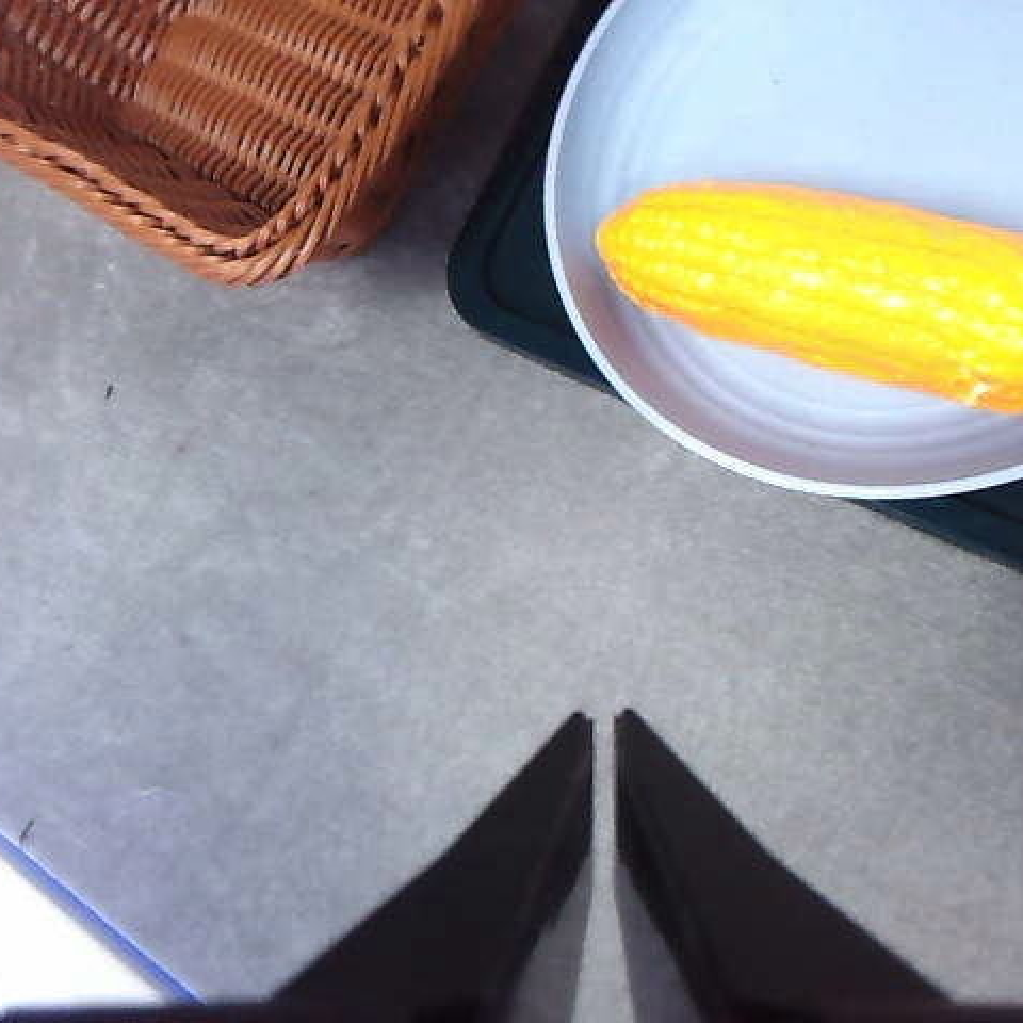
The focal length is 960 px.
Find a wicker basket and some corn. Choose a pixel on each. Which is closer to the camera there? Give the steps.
Wicker basket: at (244, 137), depth ≈ 35.3 cm
Corn: at (972, 314), depth ≈ 22.8 cm
Depths: 22.8 < 35.3
Closer to the camera: corn
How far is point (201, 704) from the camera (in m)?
0.320
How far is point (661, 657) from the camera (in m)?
0.279
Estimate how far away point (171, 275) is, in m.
0.363
